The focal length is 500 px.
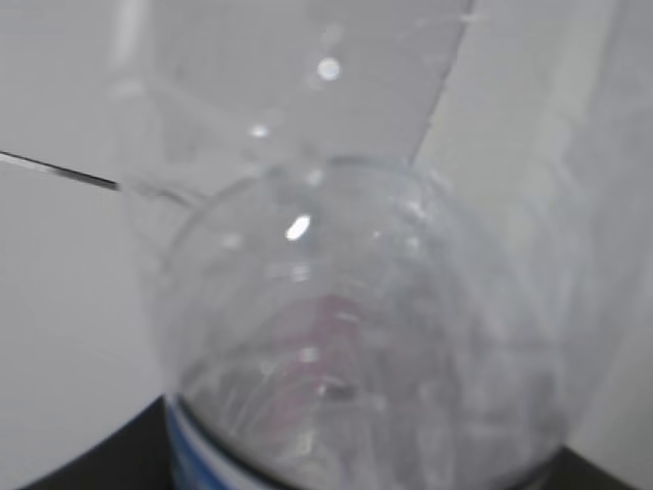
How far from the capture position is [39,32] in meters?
0.379

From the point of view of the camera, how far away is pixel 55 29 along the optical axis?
1.242 feet

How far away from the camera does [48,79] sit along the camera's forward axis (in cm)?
38.0

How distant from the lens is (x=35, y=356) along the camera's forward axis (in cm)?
38.3

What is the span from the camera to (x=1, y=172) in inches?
14.99

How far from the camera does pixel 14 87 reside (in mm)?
381

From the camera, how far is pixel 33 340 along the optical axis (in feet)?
1.256

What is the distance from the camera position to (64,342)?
1.255 feet

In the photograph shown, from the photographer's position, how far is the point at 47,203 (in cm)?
38.1
